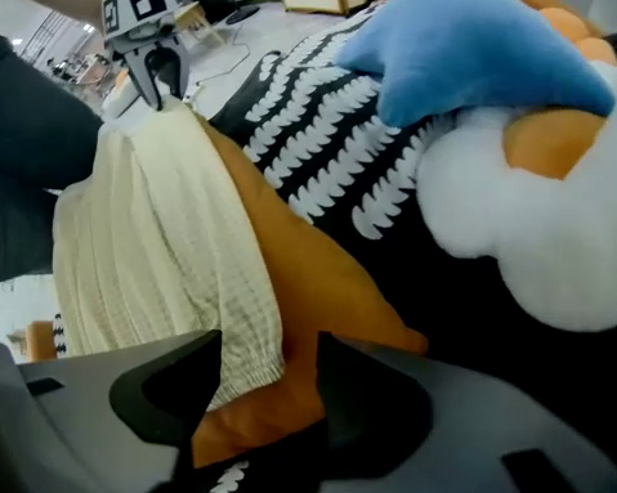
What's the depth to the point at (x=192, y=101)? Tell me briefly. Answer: The depth is 92.5 centimeters.
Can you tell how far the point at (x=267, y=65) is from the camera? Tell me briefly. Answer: Approximately 28.6 centimeters.
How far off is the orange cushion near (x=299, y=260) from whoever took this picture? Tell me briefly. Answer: It's 14.5 centimeters away.
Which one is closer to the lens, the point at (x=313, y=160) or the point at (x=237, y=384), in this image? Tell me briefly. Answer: The point at (x=237, y=384).
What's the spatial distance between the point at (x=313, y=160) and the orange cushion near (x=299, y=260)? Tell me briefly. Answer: Straight line: 15.6 centimeters.
